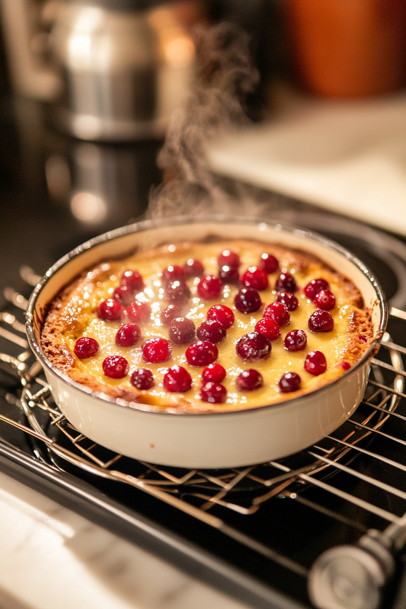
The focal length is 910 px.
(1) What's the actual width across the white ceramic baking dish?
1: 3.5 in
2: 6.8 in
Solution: 2
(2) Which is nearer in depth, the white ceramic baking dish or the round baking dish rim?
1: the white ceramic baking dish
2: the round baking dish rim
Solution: 1
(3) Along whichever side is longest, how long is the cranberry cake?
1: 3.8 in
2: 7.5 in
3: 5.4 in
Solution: 2
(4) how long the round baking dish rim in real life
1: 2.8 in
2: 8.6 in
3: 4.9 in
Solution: 2
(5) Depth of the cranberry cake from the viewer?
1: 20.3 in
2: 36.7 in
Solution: 1
